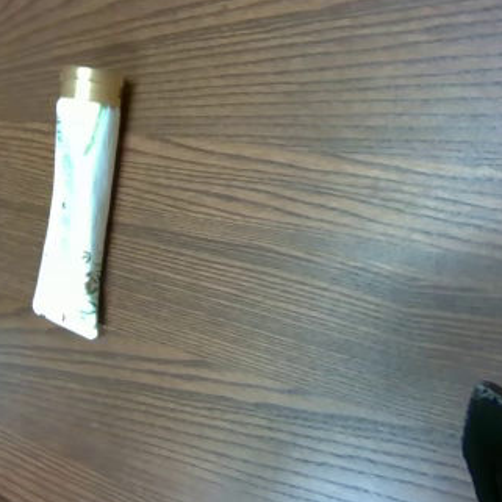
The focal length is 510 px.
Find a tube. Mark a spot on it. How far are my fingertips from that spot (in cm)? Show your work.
Where the fingertips would meet: pixel (214, 409), depth ~ 9.5 cm
Tube: pixel (69, 280), depth ~ 40.8 cm
Ahead = object depth - fingertip depth = 40.8 - 9.5 = 31.3 cm
Right of the fingertips ~ -11.8 cm
Down from the fingertips ~ 1.2 cm
Straight-line distance = sqrt(ahead**2 + right**2 + down**2) = sqrt(31.3**2 + (-11.8)**2 + 1.2**2) = 33.5 cm
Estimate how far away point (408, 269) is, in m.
0.32
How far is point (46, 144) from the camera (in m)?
0.46
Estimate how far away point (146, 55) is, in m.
0.41
